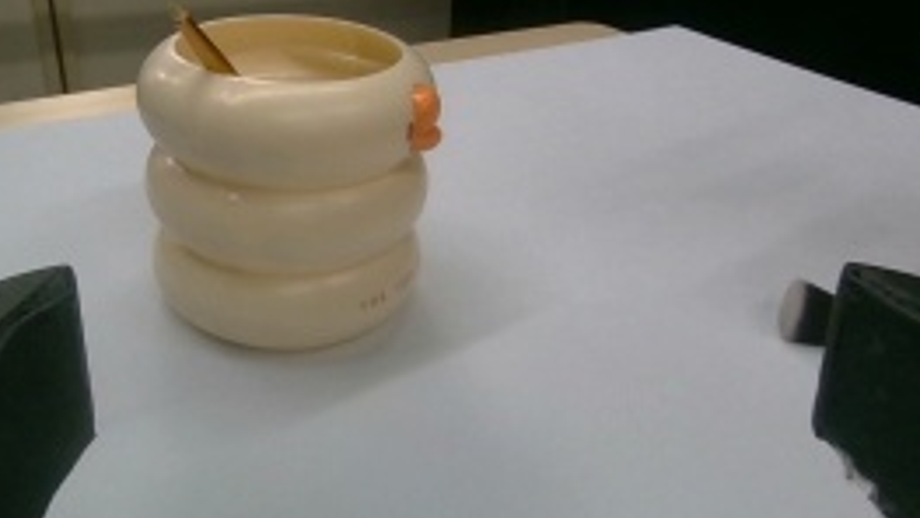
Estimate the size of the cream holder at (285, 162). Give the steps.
Actual size ~ 12.8 cm
Edge pixels: (285, 19), (285, 348)
Apparent size = 348 - 19 = 329 px
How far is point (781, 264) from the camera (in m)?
0.349
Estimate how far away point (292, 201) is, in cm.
24.1
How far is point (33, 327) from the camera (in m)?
0.075
